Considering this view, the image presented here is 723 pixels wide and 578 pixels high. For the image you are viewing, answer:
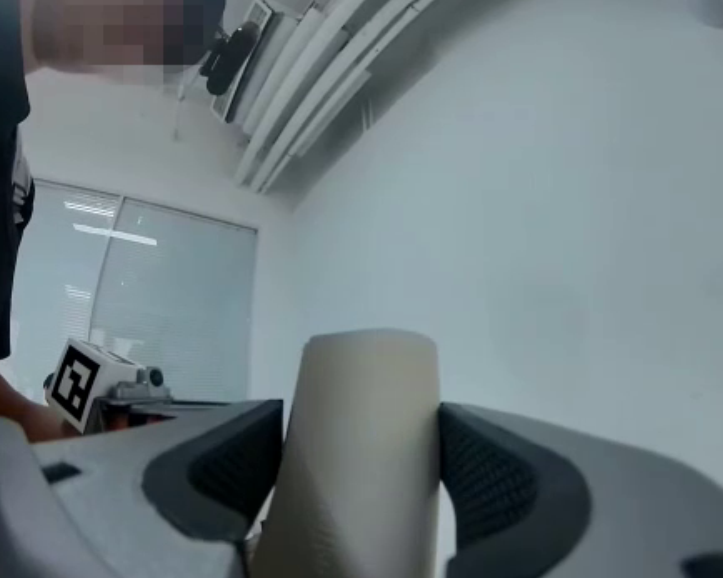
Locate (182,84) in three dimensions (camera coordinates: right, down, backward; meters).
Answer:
(-1.230, -1.374, -1.218)

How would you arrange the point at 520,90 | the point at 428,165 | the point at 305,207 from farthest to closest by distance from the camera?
the point at 305,207
the point at 428,165
the point at 520,90

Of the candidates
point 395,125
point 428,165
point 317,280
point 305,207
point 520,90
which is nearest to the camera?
point 520,90

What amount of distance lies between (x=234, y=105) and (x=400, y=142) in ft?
3.818

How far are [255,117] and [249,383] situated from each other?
1868mm

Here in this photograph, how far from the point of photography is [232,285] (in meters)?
1.785

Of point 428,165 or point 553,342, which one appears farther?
point 428,165

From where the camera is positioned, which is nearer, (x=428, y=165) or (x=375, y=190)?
(x=428, y=165)

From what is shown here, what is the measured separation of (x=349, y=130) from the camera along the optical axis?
64.06 inches

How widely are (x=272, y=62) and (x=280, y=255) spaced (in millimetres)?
1407

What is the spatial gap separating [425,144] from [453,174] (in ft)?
0.856

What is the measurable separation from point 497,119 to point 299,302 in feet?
5.349

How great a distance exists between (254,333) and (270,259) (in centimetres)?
62.0

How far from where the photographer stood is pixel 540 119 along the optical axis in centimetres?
62.7

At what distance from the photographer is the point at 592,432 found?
1.477 ft

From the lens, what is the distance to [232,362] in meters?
1.678

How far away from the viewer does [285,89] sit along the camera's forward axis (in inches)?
47.21

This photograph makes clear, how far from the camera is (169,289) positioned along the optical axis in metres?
1.489

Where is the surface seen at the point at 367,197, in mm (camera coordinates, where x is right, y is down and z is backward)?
(30, -507, -1343)

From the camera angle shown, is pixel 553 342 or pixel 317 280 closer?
pixel 553 342

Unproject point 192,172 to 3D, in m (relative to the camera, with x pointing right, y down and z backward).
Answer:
(-1.344, -0.913, -1.690)

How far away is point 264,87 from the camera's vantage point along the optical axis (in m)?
1.238

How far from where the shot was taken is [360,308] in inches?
50.02
